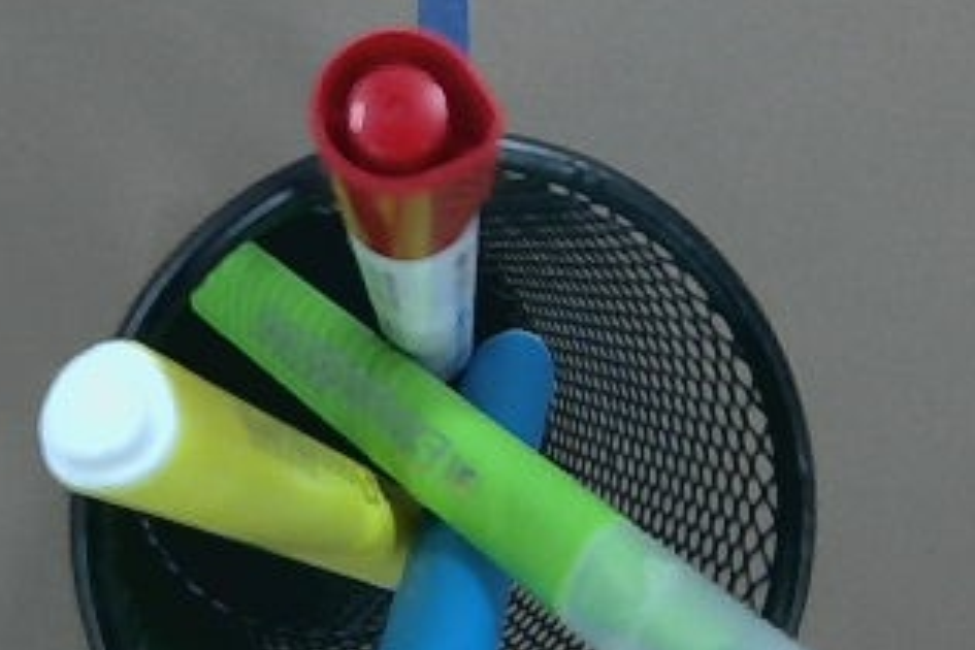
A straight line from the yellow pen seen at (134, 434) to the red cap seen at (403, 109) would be 5cm long.
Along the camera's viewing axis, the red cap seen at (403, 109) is 13cm out.
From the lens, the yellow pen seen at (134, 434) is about 14cm away.
